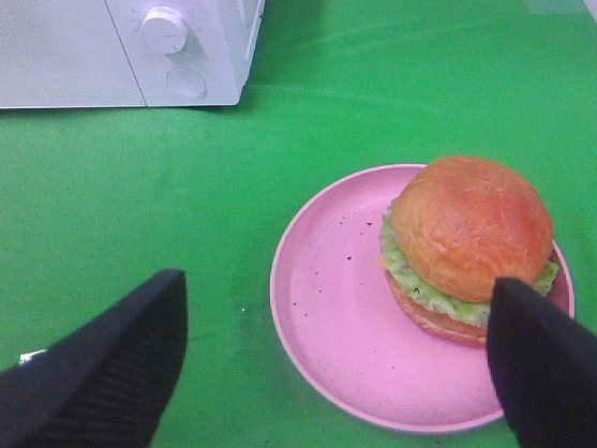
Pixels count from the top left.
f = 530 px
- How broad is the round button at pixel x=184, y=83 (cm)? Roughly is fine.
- roughly 3 cm
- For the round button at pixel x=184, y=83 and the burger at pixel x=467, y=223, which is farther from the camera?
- The round button.
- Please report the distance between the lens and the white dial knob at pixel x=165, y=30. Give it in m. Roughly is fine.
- Roughly 0.45 m.
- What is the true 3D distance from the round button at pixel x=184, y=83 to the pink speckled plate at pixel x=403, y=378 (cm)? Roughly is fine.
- It comes to 33 cm.
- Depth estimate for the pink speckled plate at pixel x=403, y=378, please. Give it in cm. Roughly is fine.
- That's 36 cm.
